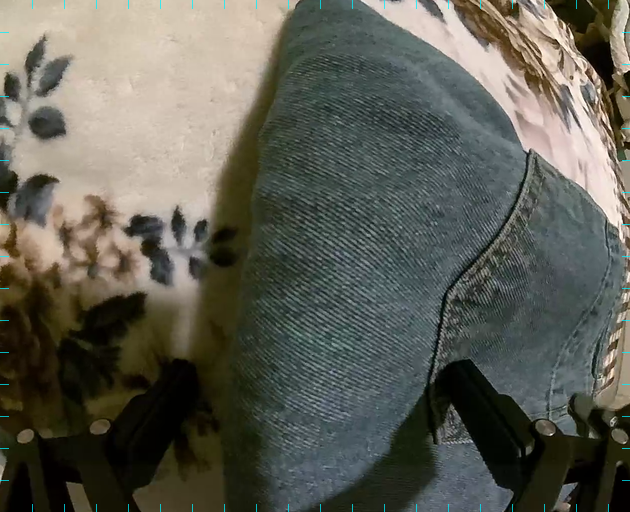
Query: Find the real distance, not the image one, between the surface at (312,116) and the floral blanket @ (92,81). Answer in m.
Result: ~0.099m
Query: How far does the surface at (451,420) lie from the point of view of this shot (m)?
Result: ~0.104m
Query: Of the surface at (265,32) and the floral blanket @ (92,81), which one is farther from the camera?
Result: The surface at (265,32)
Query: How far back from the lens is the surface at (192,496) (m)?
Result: ~0.106m
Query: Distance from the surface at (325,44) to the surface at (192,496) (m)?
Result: ~0.200m
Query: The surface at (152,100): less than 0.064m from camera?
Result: No
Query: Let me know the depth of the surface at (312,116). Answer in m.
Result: ~0.087m
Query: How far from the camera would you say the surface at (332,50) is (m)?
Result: ~0.088m
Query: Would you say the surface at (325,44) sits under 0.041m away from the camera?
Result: No
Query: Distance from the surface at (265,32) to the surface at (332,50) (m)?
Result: ~0.049m
